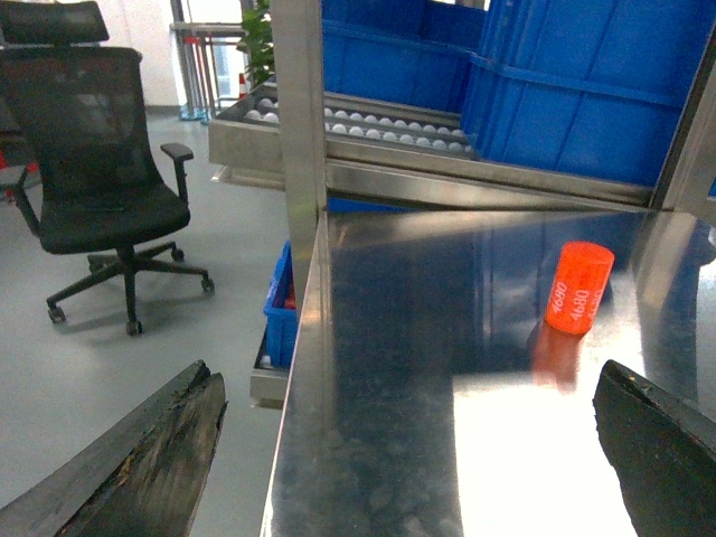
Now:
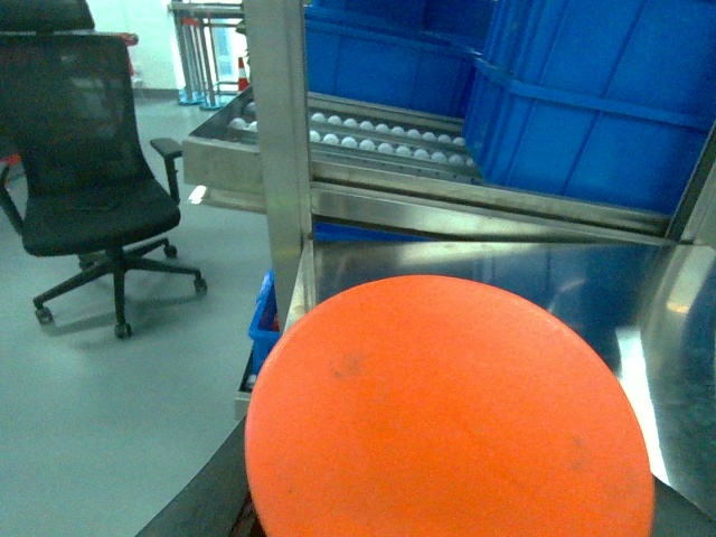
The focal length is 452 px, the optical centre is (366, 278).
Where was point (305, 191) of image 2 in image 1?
[321, 166]
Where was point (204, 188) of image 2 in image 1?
[226, 168]
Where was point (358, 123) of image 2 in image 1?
[363, 117]
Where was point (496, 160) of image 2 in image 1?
[492, 141]
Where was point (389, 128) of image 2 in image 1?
[392, 121]
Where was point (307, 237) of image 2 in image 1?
[321, 209]
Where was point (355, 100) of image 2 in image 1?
[359, 97]
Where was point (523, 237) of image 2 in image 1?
[519, 207]
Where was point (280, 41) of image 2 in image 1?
[300, 28]
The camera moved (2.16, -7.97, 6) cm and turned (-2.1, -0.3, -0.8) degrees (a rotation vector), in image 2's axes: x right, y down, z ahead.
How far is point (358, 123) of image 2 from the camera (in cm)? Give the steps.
In image 1: (363, 117)
Lens distortion: small
Without the rotation = (363, 117) rotated by (2.1, 0.3, 0.8) degrees = (368, 98)
Disparity in y = 98 − 123 = -25 px
Pixels from centre = 98 − 278 = -180 px
Depth = (focal length × move down − pixels from centre × move ahead) ÷ disparity = (452 × (-7.97) − (-180) × 6) ÷ (-25) = (-3602.44 − (-1080)) ÷ (-25) = -2522.44 ÷ (-25) = 100.9 cm
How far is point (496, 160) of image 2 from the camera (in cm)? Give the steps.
In image 1: (492, 141)
Lens distortion: small
Without the rotation = (492, 141) rotated by (2.1, 0.3, 0.8) degrees = (498, 124)
Disparity in y = 124 − 160 = -36 px
Pixels from centre = 124 − 278 = -154 px
Depth = (focal length × move down − pixels from centre × move ahead) ÷ disparity = (452 × (-7.97) − (-154) × 6) ÷ (-36) = (-3602.44 − (-924)) ÷ (-36) = -2678.44 ÷ (-36) = 74.4 cm
